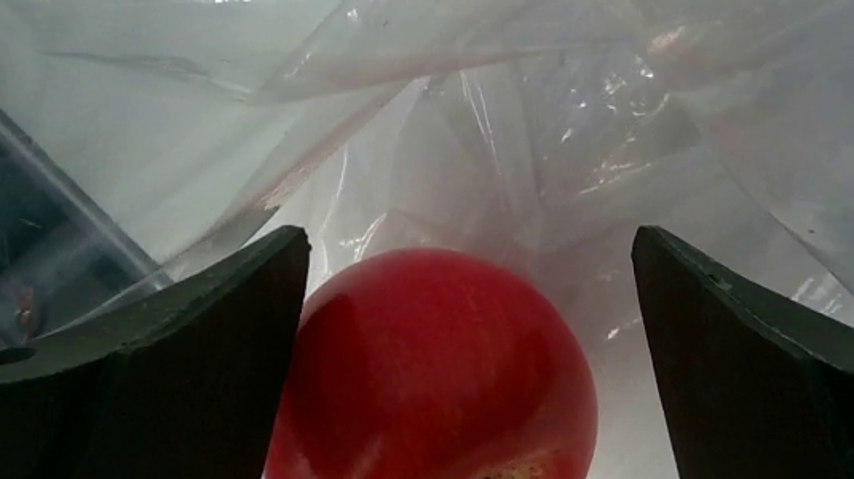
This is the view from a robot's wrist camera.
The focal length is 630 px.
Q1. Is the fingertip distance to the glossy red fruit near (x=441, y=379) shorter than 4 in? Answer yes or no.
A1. yes

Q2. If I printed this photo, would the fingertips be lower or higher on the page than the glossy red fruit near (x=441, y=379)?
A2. higher

